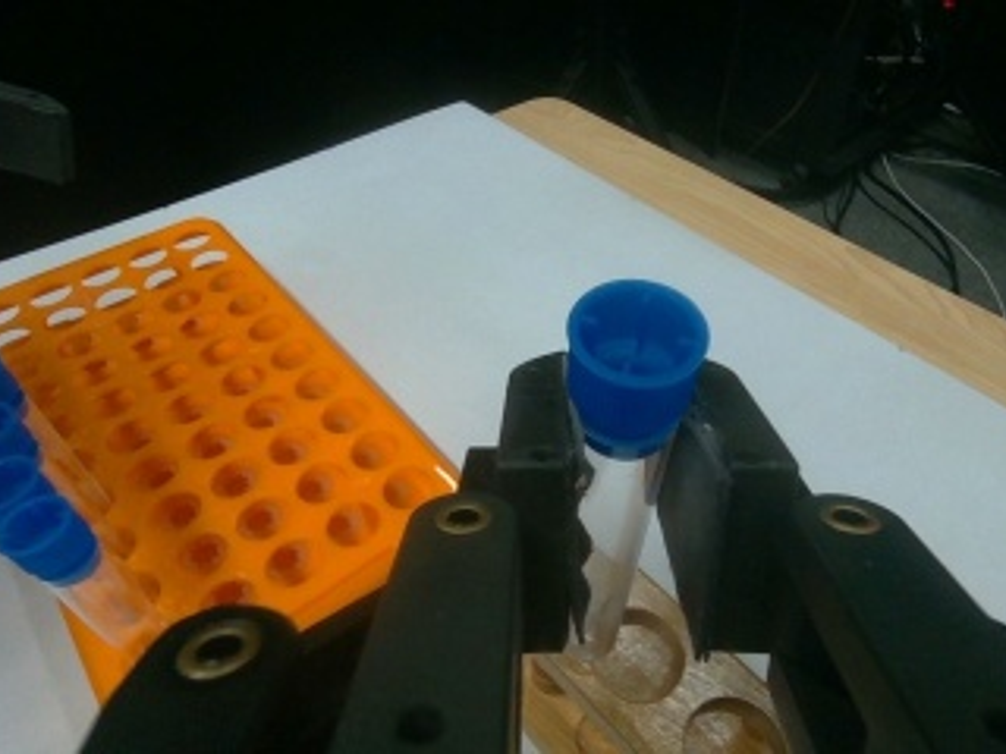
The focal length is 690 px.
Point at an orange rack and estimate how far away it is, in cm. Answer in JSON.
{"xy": [256, 457], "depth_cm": 25.3}
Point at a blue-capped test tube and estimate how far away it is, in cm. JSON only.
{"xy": [636, 322], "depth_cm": 6.8}
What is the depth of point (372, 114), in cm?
121.5
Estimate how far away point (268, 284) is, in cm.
32.5
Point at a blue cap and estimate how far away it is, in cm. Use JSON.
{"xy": [42, 535], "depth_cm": 15.7}
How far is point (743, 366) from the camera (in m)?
0.36
